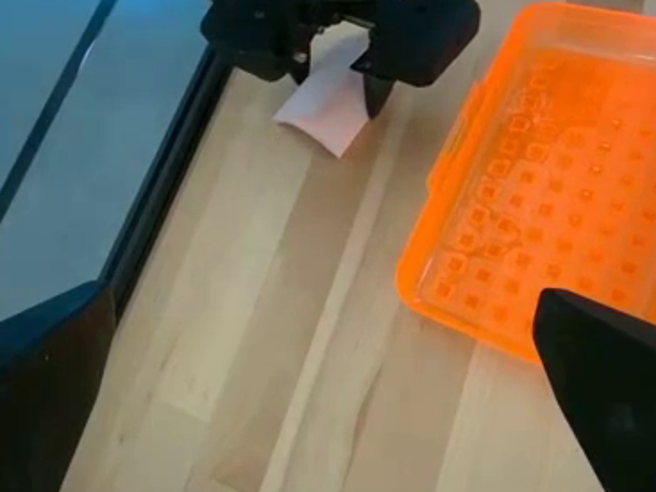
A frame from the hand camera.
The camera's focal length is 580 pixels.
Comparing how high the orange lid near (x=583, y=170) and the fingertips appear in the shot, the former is higher.
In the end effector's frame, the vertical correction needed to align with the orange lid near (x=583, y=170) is 0.037 meters down.
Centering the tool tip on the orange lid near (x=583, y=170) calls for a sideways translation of 0.175 meters to the right.
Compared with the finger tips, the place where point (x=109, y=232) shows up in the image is higher.
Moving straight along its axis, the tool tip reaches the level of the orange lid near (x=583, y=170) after 0.238 meters.
